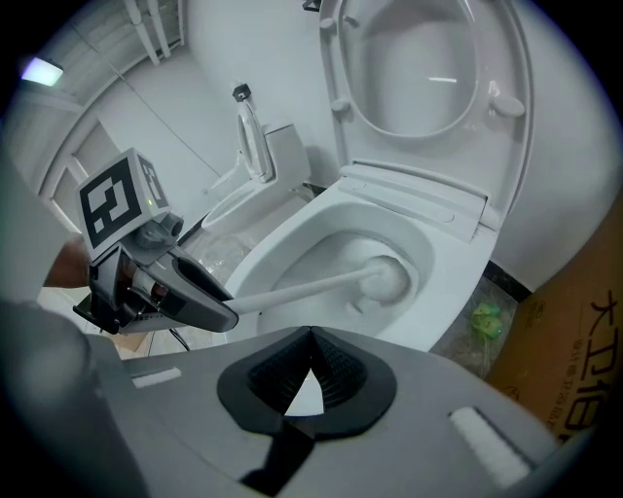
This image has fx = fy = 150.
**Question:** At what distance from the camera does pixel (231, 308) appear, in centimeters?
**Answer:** 14.3 centimeters

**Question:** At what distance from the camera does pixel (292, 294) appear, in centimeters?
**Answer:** 18.0 centimeters

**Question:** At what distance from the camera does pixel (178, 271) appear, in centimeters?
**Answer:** 11.3 centimeters

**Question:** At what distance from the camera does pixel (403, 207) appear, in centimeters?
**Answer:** 23.1 centimeters

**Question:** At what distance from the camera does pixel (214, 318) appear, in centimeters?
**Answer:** 11.7 centimeters

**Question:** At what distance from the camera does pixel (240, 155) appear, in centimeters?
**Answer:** 134.1 centimeters

